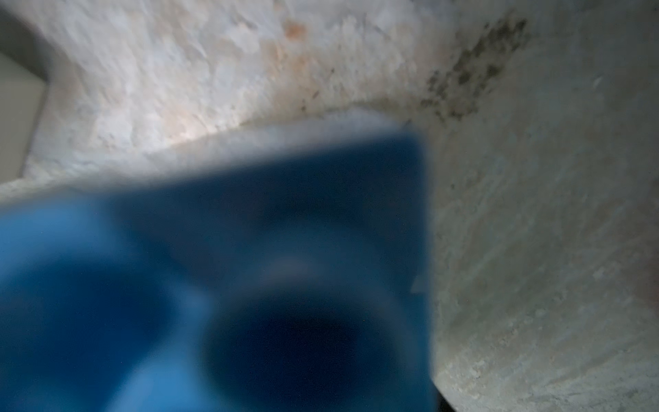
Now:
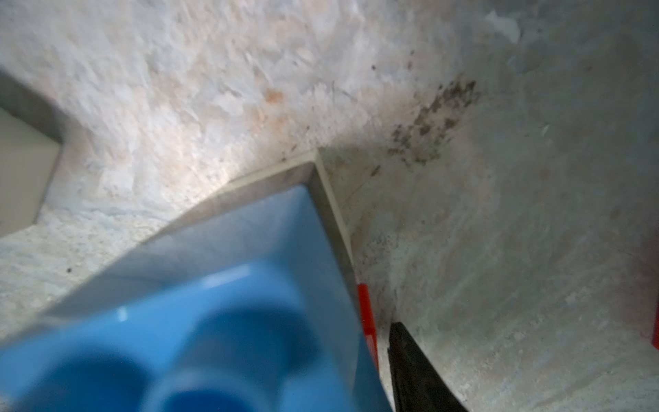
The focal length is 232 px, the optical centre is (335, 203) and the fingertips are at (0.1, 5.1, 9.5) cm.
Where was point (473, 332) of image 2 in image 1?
[494, 307]
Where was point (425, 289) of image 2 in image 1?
[448, 261]
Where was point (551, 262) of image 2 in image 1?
[583, 234]
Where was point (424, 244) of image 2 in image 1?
[452, 211]
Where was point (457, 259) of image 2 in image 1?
[485, 228]
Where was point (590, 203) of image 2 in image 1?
[634, 169]
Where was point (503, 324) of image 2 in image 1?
[526, 300]
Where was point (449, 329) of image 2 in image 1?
[469, 303]
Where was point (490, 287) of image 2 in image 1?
[516, 260]
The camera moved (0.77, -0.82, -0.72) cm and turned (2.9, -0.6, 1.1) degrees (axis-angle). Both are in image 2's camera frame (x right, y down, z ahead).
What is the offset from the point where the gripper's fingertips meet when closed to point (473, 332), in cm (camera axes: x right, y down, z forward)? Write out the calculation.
Match in image 1: (494, 307)
Lens distortion: small
With the camera's turn undone = (494, 307) rotated by (-2.9, 0.6, -1.1) degrees = (504, 319)
Disparity in x = 504 - 473 = 31 px
Pixels from centre = 504 - 335 = 169 px
Depth = (focal length · move right - pixels from centre · move ahead) / disparity = (232 · 0.77 - 169 · (-0.72)) / 31 = (178.64 - (-121.68)) / 31 = 300.32 / 31 = 9.7 cm
Right of the camera ≈ 5.8 cm
Down from the camera ≈ 5.1 cm
Offset = (right, down, depth) - fingertips = (5.8, 5.1, 9.7) - (0.1, 5.1, 9.5) = (5.7, 0.0, 0.2) cm
Between the fingers? no
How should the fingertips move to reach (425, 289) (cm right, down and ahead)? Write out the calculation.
Match in image 1: (448, 261)
Lens distortion: small
With the camera's turn undone = (448, 261) rotated by (-2.9, 0.6, -1.1) degrees = (454, 272)
Disparity in x = 454 - 425 = 29 px
Pixels from centre = 454 - 335 = 119 px
Depth = (focal length · move right - pixels from centre · move ahead) / disparity = (232 · 0.77 - 119 · (-0.72)) / 29 = (178.64 - (-85.68)) / 29 = 264.32 / 29 = 9.1 cm
Right of the camera ≈ 3.5 cm
Down from the camera ≈ 3.2 cm
Offset = (right, down, depth) - fingertips = (3.5, 3.2, 9.1) - (0.1, 5.1, 9.5) = (3.4, -1.9, -0.4) cm
Between the fingers? no
